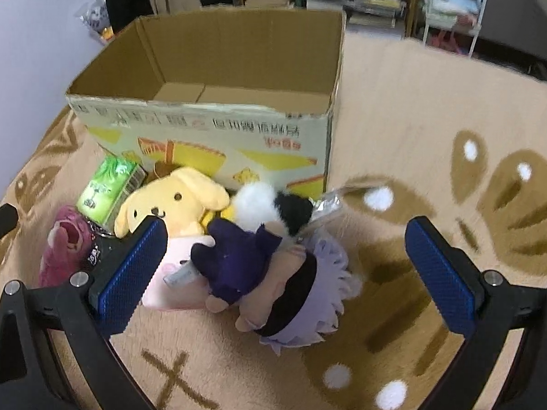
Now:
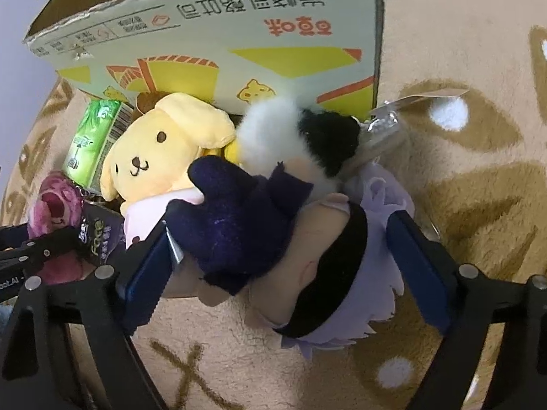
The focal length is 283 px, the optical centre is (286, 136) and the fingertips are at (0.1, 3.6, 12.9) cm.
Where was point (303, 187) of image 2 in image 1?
[276, 239]
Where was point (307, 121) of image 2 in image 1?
[279, 199]
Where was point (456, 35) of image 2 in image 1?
[394, 140]
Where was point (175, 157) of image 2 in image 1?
[186, 212]
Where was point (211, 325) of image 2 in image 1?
[197, 336]
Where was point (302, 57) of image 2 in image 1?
[281, 160]
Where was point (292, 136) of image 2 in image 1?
[270, 207]
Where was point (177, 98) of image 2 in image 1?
[190, 172]
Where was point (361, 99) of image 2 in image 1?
[315, 187]
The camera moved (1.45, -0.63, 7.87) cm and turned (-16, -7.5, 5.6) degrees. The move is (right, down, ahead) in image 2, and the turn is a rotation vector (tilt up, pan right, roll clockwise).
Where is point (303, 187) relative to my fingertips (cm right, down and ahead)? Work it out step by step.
Same point in image 1: (276, 239)
Lens distortion: too large to triangulate
Depth: about 10.4 cm
Right of the camera = (x - centre x) * depth / focal length = (303 - 286) * 10.4 / 283 = 0.6 cm
Down from the camera = (y - centre y) * depth / focal length = (187 - 136) * 10.4 / 283 = 1.9 cm
Offset = (right, down, depth) - fingertips = (0.6, 1.9, 10.4) - (0.1, 3.6, 12.9) = (0.5, -1.7, -2.5) cm
Is that point where the fingertips would close? no
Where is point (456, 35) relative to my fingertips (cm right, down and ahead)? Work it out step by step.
Same point in image 1: (394, 140)
Lens distortion: too large to triangulate
Depth: about 17.9 cm
Right of the camera: about 13.0 cm
Down from the camera: about -7.8 cm
Offset = (right, down, depth) - fingertips = (13.0, -7.8, 17.9) - (0.1, 3.6, 12.9) = (12.9, -11.4, 5.0) cm
Is that point where the fingertips would close? no
